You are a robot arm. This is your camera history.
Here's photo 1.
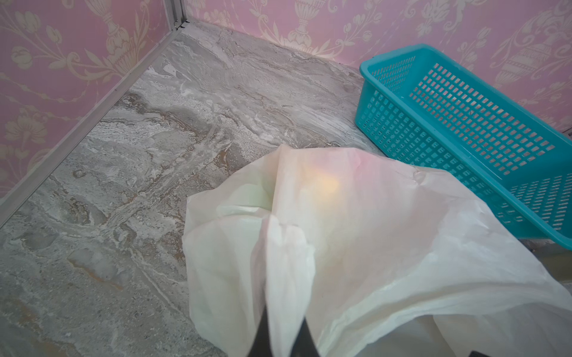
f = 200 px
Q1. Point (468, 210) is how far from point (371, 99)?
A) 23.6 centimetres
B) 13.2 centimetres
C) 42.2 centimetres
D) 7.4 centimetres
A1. A)

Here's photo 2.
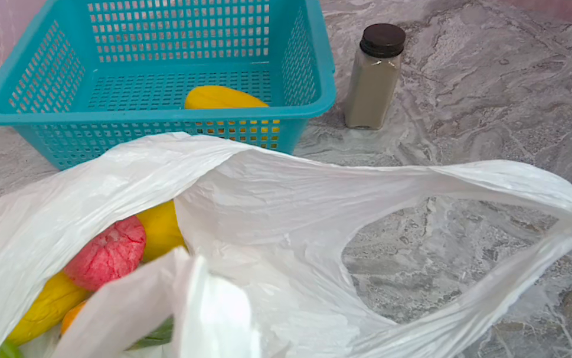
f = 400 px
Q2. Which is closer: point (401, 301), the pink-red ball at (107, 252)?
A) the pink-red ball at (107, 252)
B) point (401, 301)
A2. A)

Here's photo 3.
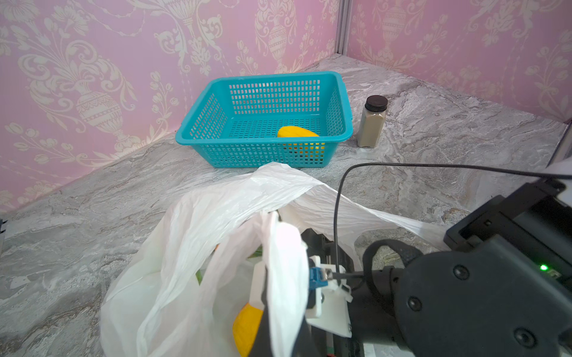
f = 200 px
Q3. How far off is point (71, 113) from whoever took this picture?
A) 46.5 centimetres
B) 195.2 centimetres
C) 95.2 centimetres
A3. A)

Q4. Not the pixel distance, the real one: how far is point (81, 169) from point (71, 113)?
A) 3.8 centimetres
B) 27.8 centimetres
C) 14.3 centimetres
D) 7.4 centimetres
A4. C)

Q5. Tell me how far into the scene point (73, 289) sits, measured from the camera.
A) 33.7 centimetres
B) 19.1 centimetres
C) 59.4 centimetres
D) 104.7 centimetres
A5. A)

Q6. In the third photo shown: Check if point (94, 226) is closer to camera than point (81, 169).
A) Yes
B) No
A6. A)

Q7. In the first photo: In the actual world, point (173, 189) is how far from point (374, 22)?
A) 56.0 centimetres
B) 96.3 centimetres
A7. A)

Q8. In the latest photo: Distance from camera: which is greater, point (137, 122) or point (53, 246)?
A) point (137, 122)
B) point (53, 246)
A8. A)

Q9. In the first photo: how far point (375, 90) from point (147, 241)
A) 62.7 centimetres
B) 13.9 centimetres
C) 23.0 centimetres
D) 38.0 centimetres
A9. D)

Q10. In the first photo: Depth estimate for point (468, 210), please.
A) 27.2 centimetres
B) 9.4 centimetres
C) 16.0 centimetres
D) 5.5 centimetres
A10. C)

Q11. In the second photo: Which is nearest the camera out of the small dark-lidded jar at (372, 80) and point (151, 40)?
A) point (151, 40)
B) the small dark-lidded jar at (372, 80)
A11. B)

